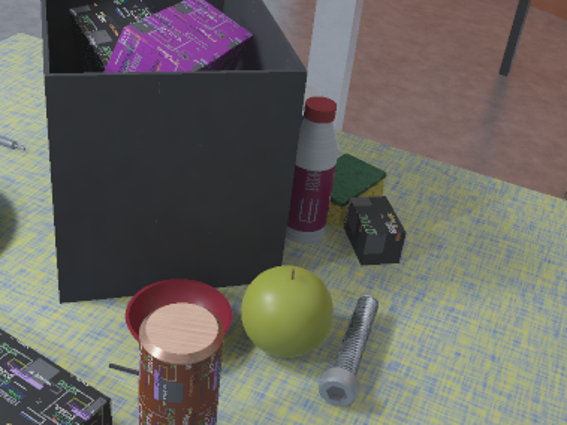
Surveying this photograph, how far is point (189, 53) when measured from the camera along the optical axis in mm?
661

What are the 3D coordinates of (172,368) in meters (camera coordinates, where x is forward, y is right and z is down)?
(0.479, -0.067, 0.094)

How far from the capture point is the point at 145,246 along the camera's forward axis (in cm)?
68.0

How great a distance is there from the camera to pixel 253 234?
703 millimetres

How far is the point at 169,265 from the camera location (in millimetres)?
700

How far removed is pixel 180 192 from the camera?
656 mm

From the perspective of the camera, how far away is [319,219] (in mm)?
785

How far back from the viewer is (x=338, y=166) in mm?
862

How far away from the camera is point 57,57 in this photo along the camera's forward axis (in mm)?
868

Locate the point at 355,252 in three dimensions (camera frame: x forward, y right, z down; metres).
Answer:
(0.792, 0.073, 0.040)

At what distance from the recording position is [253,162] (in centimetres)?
65.7

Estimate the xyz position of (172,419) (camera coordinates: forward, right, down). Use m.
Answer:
(0.506, -0.070, 0.132)
